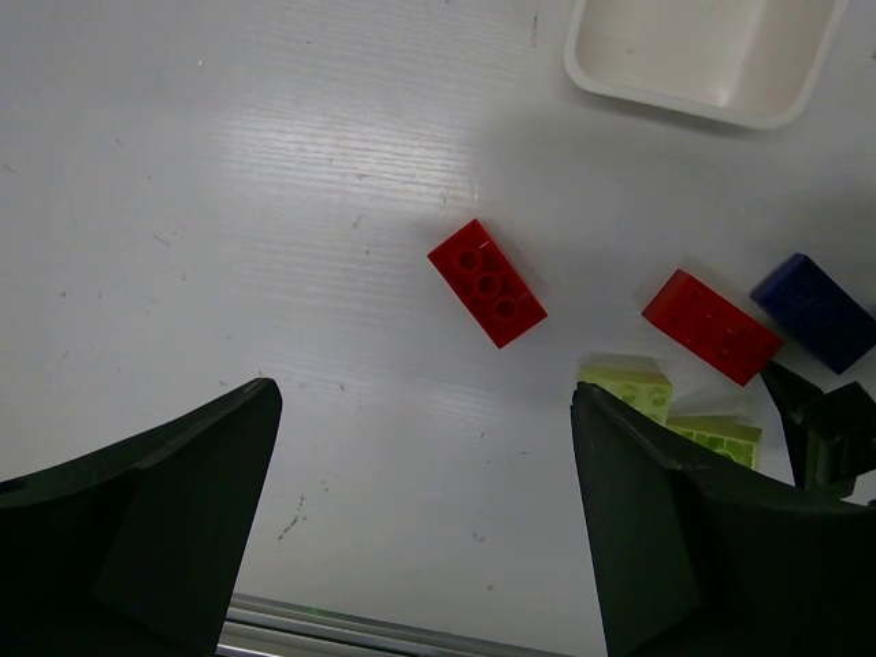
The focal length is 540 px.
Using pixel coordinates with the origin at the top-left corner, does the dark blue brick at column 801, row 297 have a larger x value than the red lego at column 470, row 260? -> Yes.
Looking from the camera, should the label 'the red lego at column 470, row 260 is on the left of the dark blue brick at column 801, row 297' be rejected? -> No.
